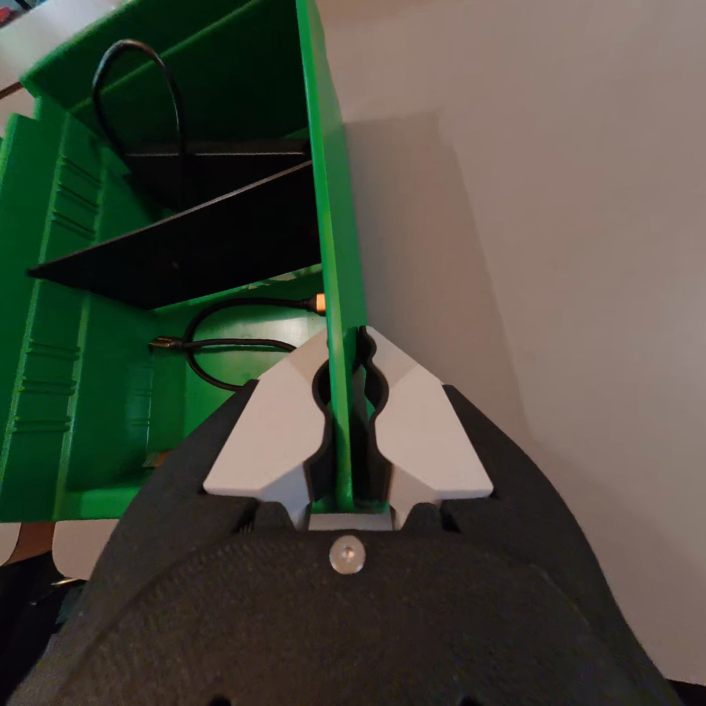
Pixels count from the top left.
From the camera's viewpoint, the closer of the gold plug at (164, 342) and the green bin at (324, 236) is the green bin.
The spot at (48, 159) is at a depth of 0.20 meters.
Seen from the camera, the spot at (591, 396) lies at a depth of 0.16 meters.
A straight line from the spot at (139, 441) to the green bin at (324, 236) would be 0.22 meters long.
